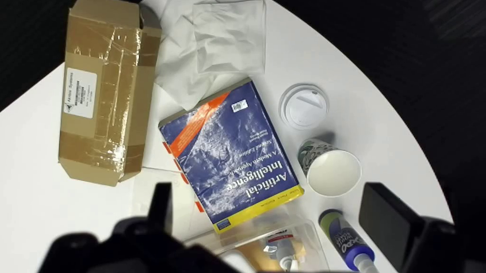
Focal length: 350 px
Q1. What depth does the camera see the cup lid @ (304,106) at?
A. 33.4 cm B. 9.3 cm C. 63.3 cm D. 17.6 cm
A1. C. 63.3 cm

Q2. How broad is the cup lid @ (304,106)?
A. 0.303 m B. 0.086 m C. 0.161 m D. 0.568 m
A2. B. 0.086 m

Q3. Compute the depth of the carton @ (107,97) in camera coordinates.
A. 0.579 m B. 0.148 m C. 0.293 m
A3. A. 0.579 m

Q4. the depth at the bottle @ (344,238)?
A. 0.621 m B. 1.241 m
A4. A. 0.621 m

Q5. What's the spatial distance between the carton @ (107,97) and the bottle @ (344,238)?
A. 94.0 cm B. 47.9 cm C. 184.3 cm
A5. B. 47.9 cm

